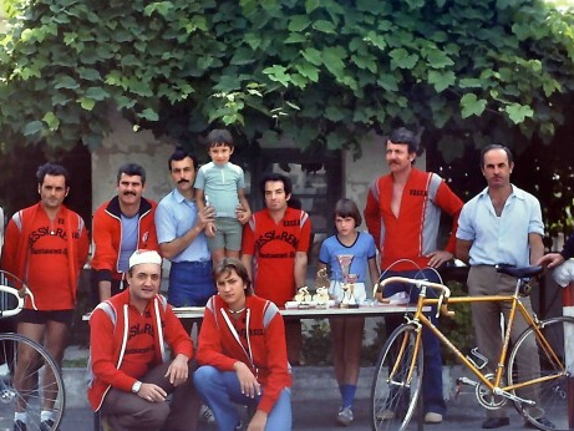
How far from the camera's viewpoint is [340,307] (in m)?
8.30

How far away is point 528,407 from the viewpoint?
8.22 meters

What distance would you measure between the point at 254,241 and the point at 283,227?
239 mm

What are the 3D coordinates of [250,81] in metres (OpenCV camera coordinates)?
(-0.31, -1.17, 10.27)

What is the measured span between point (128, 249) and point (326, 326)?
2787 mm

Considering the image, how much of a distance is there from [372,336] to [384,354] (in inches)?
130

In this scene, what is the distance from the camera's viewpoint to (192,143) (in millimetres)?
10729

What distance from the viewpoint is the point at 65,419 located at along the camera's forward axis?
30.0 ft

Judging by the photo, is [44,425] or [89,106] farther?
[89,106]

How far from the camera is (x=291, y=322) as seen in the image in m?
8.90

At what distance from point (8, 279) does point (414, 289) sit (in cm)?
297

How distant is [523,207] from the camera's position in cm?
857

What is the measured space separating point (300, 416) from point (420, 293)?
163 cm

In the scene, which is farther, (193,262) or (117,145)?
(117,145)

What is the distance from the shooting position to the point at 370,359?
410 inches

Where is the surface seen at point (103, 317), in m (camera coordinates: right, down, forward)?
(-1.18, 0.65, 7.55)

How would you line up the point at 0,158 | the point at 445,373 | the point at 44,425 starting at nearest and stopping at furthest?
the point at 44,425
the point at 445,373
the point at 0,158

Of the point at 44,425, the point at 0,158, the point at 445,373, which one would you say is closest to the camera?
the point at 44,425

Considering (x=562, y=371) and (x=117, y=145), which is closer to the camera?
(x=562, y=371)

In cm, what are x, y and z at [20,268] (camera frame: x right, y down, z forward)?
(-191, 38, 837)

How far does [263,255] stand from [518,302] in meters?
1.86

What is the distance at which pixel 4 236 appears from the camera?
8.47 metres

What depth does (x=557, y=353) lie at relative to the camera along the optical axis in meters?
8.35
